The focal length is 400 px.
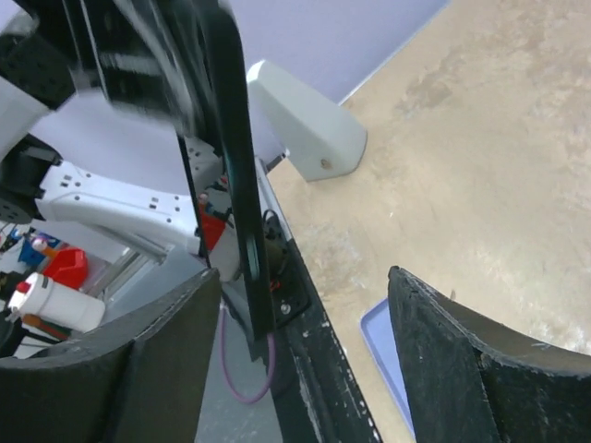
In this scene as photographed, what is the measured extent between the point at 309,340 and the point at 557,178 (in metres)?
0.336

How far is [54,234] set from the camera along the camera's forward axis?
1024mm

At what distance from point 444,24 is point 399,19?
4.11 inches

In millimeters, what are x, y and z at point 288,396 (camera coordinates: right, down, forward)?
(-8, 213, 484)

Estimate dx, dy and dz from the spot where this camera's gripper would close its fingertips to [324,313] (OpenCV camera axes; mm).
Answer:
(36, 91, 371)

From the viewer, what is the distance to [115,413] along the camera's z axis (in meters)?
0.069

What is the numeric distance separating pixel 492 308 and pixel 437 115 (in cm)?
29.5

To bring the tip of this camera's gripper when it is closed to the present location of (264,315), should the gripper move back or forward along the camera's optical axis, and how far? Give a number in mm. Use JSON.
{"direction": "forward", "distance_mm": 38}

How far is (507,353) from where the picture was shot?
0.072m

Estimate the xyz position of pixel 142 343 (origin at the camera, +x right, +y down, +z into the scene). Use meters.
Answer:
(-0.031, 0.025, 0.081)

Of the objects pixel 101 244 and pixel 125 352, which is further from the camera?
pixel 101 244

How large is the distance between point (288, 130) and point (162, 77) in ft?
1.394

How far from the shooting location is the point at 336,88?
77.9 centimetres

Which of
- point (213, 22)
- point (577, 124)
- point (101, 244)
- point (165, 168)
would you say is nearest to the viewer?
point (213, 22)

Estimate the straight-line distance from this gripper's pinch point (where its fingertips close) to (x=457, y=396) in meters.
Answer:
0.075

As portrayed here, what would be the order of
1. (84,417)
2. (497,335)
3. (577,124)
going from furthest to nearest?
(577,124), (497,335), (84,417)

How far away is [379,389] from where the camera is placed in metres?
0.419

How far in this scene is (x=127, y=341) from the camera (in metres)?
0.080

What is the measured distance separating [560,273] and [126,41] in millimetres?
390

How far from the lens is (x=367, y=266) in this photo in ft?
1.678

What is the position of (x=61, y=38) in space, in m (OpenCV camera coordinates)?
(-0.160, -0.125, 0.277)

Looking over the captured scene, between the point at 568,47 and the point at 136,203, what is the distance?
55.8 cm

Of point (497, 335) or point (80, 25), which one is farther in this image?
point (80, 25)

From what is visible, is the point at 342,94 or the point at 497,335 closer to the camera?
the point at 497,335

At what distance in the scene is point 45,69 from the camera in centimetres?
29.6

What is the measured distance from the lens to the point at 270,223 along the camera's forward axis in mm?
669

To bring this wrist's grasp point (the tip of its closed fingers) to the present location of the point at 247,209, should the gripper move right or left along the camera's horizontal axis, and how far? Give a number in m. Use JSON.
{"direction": "left", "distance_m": 0.021}
